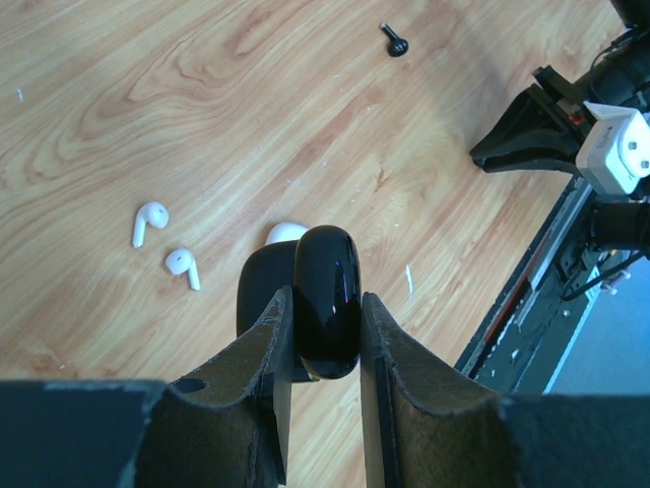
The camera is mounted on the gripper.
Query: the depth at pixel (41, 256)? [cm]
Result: Roughly 26.0 centimetres from the viewpoint.
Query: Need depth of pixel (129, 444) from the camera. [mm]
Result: Somewhere near 32 millimetres.
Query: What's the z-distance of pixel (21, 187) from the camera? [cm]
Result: 25.4 centimetres or so.
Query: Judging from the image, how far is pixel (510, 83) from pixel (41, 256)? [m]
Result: ~0.484 metres
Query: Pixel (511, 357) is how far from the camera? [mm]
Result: The camera is 506 millimetres from pixel (511, 357).
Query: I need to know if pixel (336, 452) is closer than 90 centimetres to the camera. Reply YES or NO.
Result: YES
